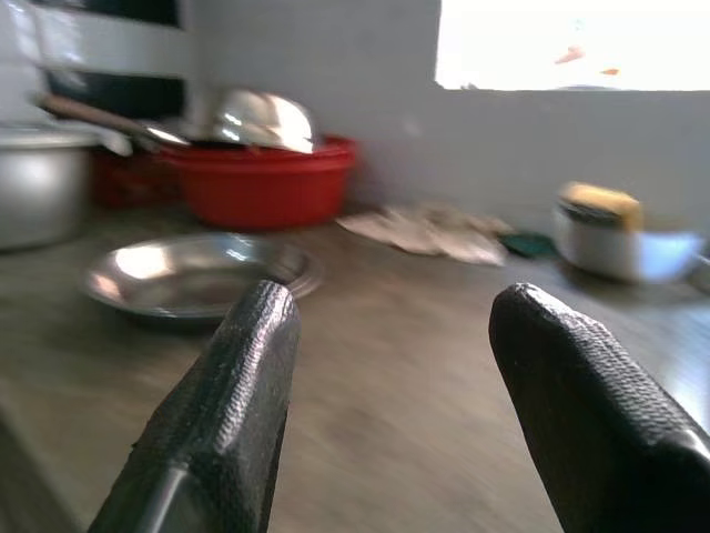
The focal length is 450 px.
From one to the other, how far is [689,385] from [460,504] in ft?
0.629

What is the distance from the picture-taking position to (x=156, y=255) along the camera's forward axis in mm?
427

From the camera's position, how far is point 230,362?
0.067m

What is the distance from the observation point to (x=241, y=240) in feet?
1.481

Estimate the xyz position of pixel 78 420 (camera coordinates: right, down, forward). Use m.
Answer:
(-0.149, 0.085, 0.239)

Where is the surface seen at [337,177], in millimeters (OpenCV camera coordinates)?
(-26, -118, 633)

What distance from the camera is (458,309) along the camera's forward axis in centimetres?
38.5

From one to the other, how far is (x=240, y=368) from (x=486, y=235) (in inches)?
21.28

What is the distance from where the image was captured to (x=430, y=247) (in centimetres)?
53.7

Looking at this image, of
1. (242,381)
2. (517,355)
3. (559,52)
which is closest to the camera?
(242,381)

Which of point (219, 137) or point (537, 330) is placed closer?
point (537, 330)

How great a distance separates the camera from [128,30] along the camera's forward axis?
870mm

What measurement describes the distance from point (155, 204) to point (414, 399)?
0.656m

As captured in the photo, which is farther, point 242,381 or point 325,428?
point 325,428

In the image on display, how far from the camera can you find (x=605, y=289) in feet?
1.434

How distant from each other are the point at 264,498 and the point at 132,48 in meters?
1.027

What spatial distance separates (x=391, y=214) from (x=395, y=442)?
463 millimetres

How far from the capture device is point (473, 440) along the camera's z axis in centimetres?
23.6

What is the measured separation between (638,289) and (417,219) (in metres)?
0.290

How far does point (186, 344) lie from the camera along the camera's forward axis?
1.035ft

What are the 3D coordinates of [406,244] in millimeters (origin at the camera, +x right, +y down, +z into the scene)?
(62, -20, 548)

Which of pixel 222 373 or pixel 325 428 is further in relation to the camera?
pixel 325 428

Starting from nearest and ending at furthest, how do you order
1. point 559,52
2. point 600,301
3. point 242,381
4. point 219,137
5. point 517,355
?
1. point 242,381
2. point 517,355
3. point 600,301
4. point 219,137
5. point 559,52
